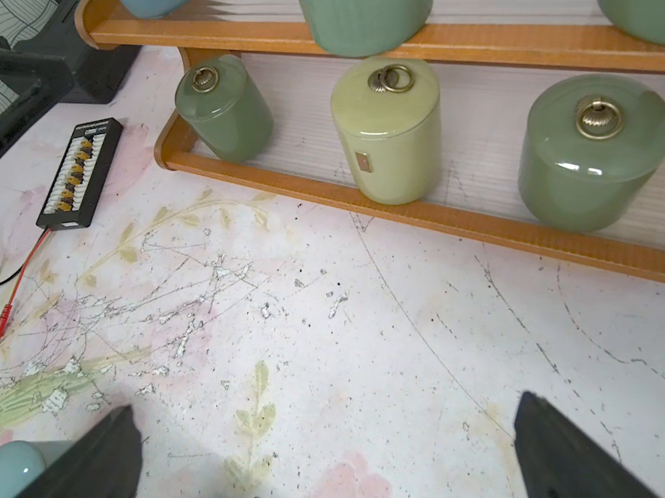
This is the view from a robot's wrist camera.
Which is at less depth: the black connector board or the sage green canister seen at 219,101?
The sage green canister.
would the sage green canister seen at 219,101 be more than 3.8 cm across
Yes.
